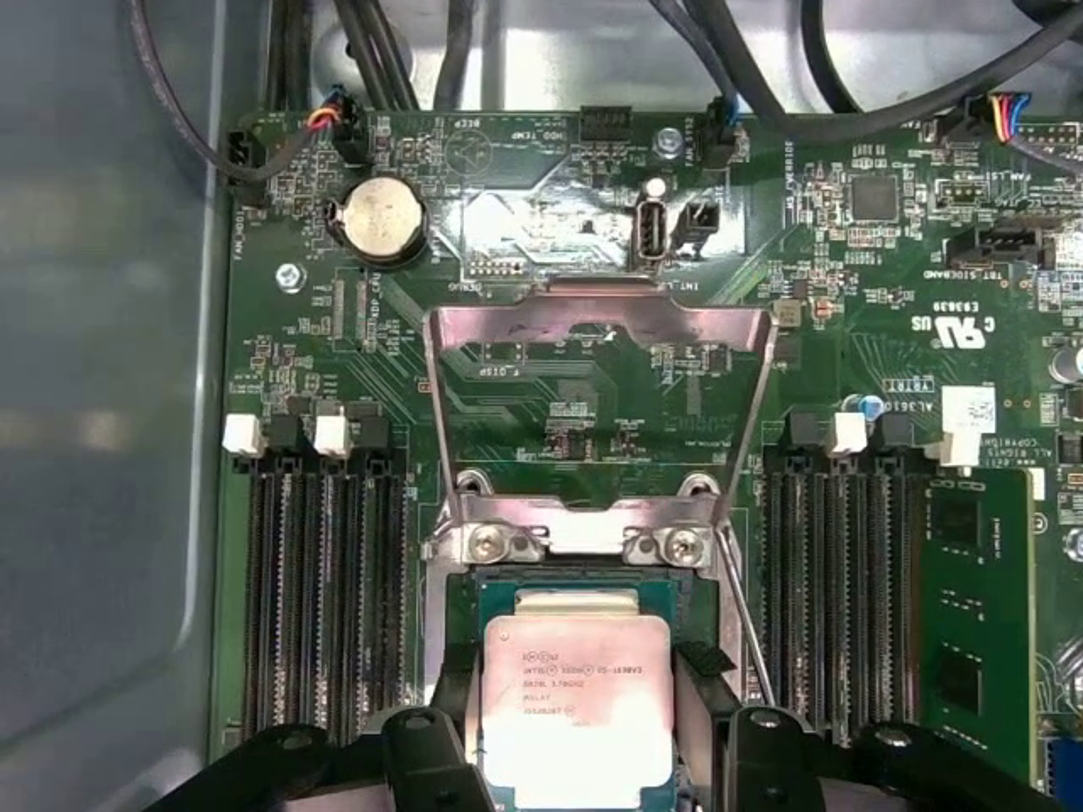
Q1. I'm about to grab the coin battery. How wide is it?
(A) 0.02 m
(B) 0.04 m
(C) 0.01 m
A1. A

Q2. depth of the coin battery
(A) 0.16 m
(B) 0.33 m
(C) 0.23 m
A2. A

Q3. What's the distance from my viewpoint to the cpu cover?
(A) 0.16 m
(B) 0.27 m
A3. A

